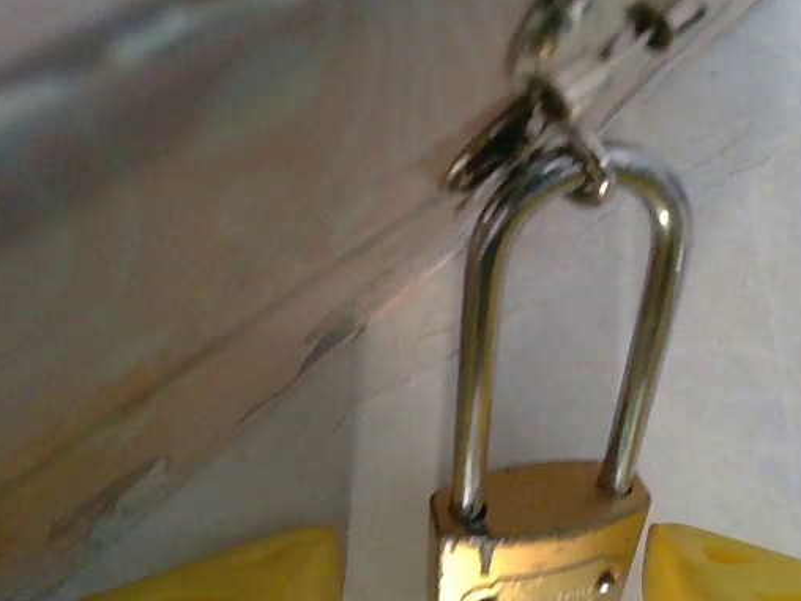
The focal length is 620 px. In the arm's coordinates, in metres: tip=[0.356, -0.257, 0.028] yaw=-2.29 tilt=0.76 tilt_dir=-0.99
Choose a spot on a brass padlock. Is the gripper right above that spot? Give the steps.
Brass padlock: pixel (536, 559)
Where the gripper would land: (493, 559)
Gap right in the image: about 0.002 m
Gap up in the image: about 0.001 m
Image right, in the arm's axes = (cos(yaw), sin(yaw)) = (cos(-2.29), sin(-2.29)) = (-0.659, -0.752)
Image up, in the arm's axes = (-sin(yaw), cos(yaw)) = (0.752, -0.659)
Move = gap right * image right + gap up * image up = 0.002 * (-0.659, -0.752) + 0.001 * (0.752, -0.659) = (-0.001, -0.002) m
Target = tip + move = (0.356, -0.257) + (-0.001, -0.002) = (0.355, -0.259) m
Distance to move = sqrt((-0.001)^2 + (-0.002)^2) = 0.002 m
Lined up (within 0.02 m)? 0.002 < 0.02, so yes
